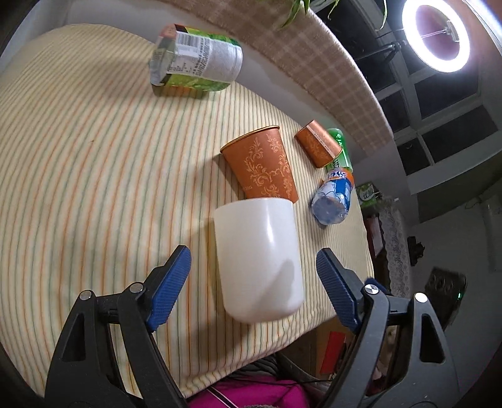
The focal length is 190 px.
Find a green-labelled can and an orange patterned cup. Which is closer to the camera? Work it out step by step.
Green-labelled can: at (196, 60), depth ≈ 16.1 cm
Orange patterned cup: at (264, 166), depth ≈ 18.9 cm
Comparison: 16.1 < 18.9
Answer: green-labelled can
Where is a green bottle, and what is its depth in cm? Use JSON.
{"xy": [344, 159], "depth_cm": 40.3}
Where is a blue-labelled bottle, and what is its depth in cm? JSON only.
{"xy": [333, 196], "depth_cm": 28.7}
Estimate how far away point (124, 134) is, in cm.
14.9
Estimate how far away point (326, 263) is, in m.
0.098
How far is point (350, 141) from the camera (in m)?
0.547
